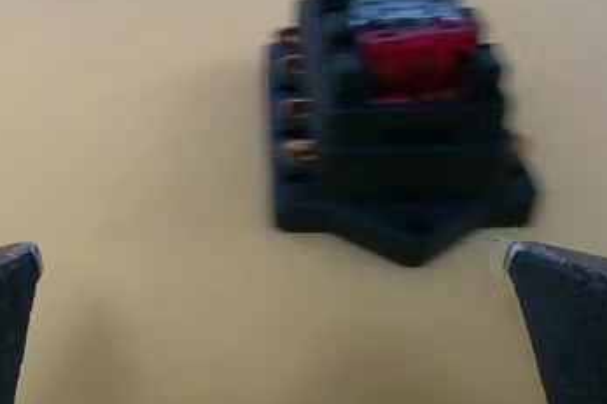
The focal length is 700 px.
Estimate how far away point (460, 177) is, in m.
0.130
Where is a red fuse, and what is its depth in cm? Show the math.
Pixel: (413, 63)
Opposite edges: (416, 26), (422, 100)
Span in pixels = sqrt((422 - 416)^2 + (100 - 26)^2) = 74 px
True span ≈ 1.3 cm
Depth = focal length * true span / span in pixels = 700 * 1.3 / 74 = 12.3 cm
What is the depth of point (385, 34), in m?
0.121
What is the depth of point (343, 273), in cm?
12.8
